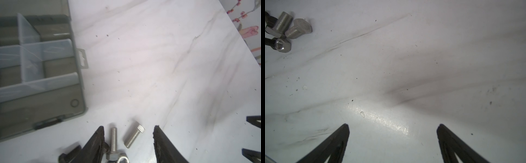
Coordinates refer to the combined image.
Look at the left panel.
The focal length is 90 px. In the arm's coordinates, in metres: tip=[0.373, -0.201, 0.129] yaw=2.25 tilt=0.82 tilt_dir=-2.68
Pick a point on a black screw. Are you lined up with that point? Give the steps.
Black screw: pixel (70, 152)
Going straight down, the gripper lands at: (116, 121)
Offset right in the image ≈ -0.080 m
Offset up in the image ≈ -0.045 m
Image right, in the arm's axes = (cos(yaw), sin(yaw)) = (cos(2.25), sin(2.25)) = (-0.628, 0.778)
Image up, in the arm's axes = (-sin(yaw), cos(yaw)) = (-0.778, -0.628)
Move = offset right × image right + offset up × image up = -0.080 × (-0.628, 0.778) + (-0.045) × (-0.778, -0.628) = (0.085, -0.034) m
New position = tip + move = (0.373, -0.201) + (0.085, -0.034) = (0.458, -0.235) m
Length of the move = √(0.085² + (-0.034)²) = 0.092 m
Lined up (within 0.02 m)? 0.092 ≥ 0.02, so no
